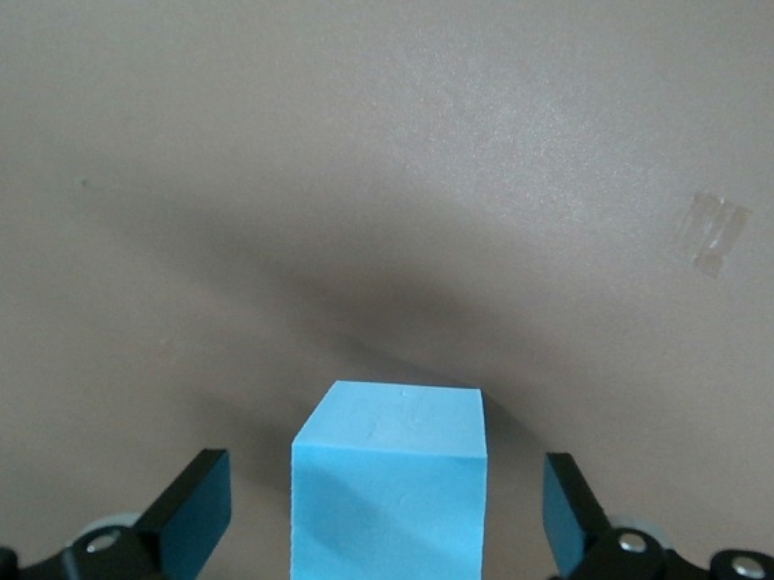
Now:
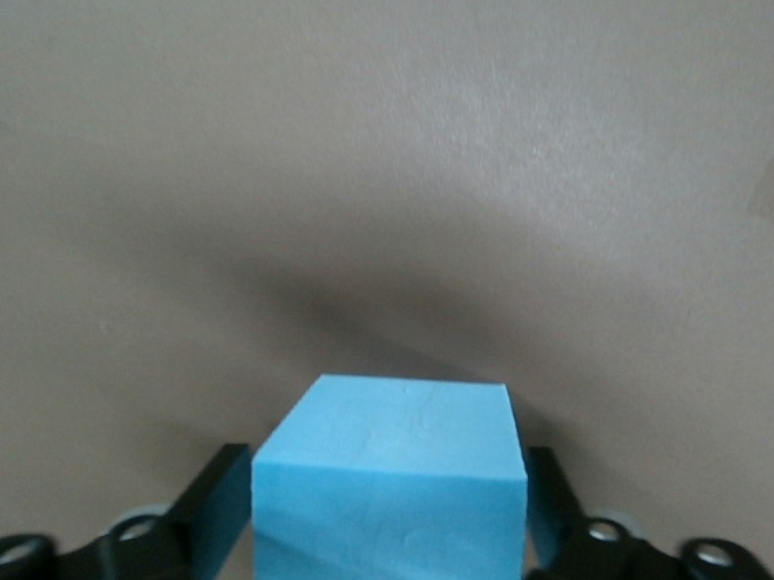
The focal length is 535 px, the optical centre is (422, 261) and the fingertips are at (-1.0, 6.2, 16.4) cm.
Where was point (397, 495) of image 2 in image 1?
[396, 468]
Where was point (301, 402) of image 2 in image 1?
[323, 401]
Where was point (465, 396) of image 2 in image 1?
[447, 398]
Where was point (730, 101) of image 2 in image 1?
[654, 170]
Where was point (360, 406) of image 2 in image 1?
[368, 405]
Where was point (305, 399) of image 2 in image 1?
[326, 399]
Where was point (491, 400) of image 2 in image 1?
[468, 401]
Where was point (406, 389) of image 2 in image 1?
[402, 393]
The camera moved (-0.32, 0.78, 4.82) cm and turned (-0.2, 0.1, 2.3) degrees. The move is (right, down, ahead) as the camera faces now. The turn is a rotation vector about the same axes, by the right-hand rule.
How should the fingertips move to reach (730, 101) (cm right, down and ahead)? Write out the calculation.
Same point in image 1: (654, 170)
Lens distortion: small
Corrected for the turn = (654, 170) rotated by (0.2, -0.1, -2.3) degrees = (649, 159)
Parallax in x = 649 - 730 = -81 px
Pixels from centre = 649 - 422 = 227 px
Depth = (focal length · move right - pixels from centre · move ahead) / parallax = (535 · (-0.32) - 227 · 4.82) / (-81) = (-171.2 - 1094.14) / (-81) = -1265.34 / (-81) = 15.6 cm
Right of the camera = (x - centre x) · depth / focal length = (730 - 422) · 15.6 / 535 = 9.0 cm
Down from the camera = (y - centre y) · depth / focal length = (101 - 261) · 15.6 / 535 = -4.7 cm
From the fingertips = (right, down, depth) - fingertips = (9.0, -4.7, 15.6) - (-1.0, 6.2, 16.4) = (10.0, -10.9, -0.8) cm
Between the fingers? no
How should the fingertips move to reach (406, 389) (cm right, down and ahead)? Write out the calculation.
Same point in image 1: (402, 393)
Lens distortion: small
Corrected for the turn = (402, 393) rotated by (0.2, -0.1, -2.3) degrees = (406, 392)
Parallax in y = 392 - 389 = 3 px, too small to triangulate
Depth ≈ 16.7 cm
Right of the camera = (x - centre x) · depth / focal length = (406 - 422) · 16.7 / 535 = -0.5 cm
Down from the camera = (y - centre y) · depth / focal length = (389 - 261) · 16.7 / 535 = 4.0 cm
From the fingertips = (right, down, depth) - fingertips = (-0.5, 4.0, 16.7) - (-1.0, 6.2, 16.4) = (0.5, -2.2, 0.3) cm
Between the fingers? no
